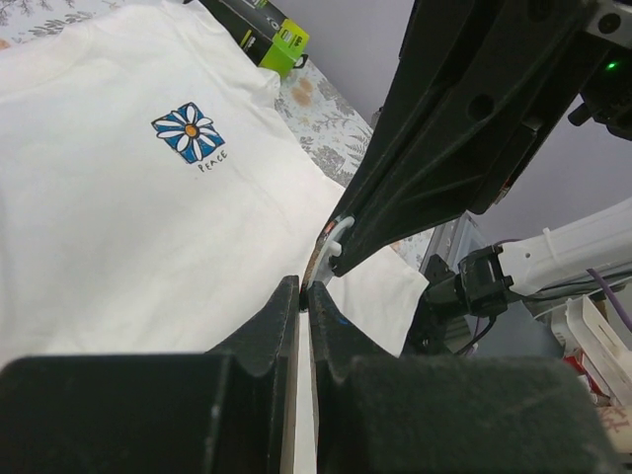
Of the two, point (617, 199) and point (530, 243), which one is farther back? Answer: Point (617, 199)
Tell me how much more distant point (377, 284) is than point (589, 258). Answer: Roughly 12.5 cm
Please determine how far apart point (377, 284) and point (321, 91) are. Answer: Roughly 37.5 cm
